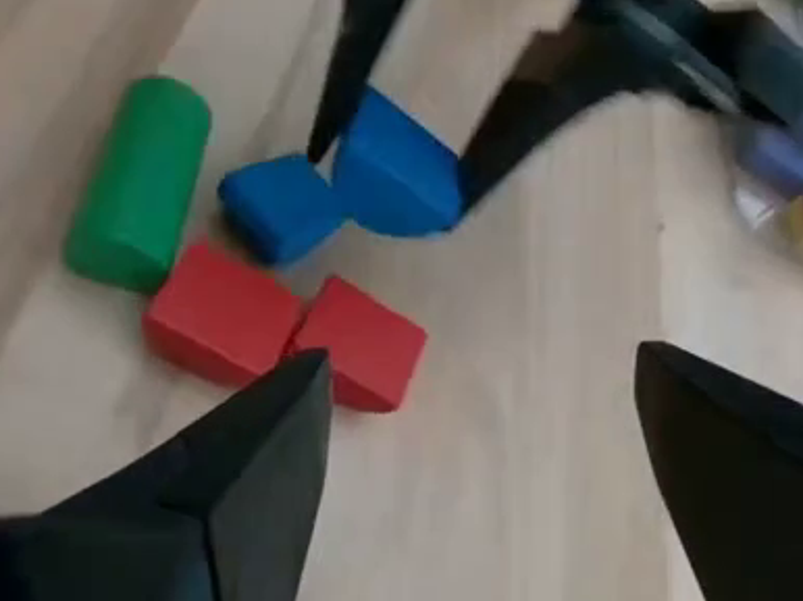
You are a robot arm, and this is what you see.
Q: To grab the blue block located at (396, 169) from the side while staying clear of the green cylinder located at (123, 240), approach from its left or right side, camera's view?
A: right
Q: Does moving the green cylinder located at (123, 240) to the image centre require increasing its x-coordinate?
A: yes
